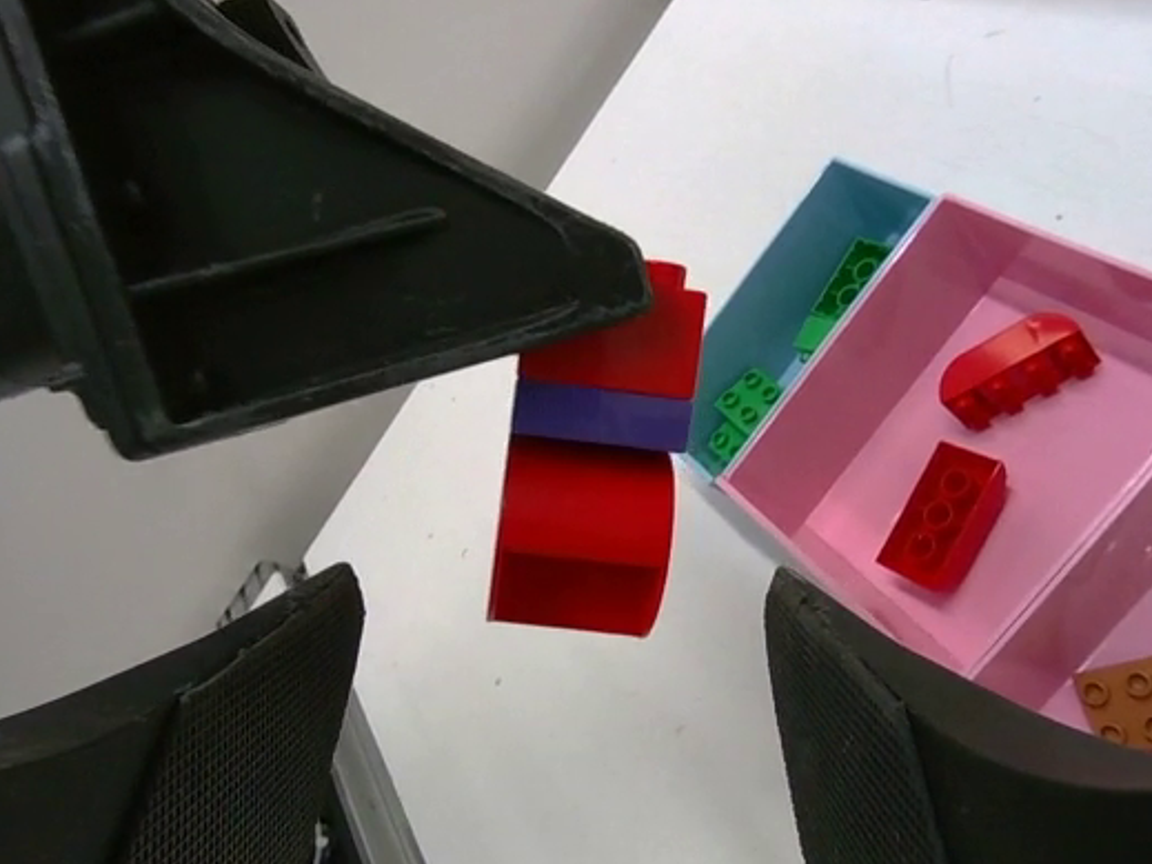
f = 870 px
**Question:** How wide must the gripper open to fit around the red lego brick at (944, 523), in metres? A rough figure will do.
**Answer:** 0.04 m

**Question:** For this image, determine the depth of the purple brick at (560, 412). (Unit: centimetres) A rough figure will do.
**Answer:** 15 cm

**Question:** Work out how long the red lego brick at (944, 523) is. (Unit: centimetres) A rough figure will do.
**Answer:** 6 cm

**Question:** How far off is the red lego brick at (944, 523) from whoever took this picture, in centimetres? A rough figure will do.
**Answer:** 39 cm

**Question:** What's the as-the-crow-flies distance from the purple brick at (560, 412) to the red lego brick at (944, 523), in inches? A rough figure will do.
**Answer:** 11 in

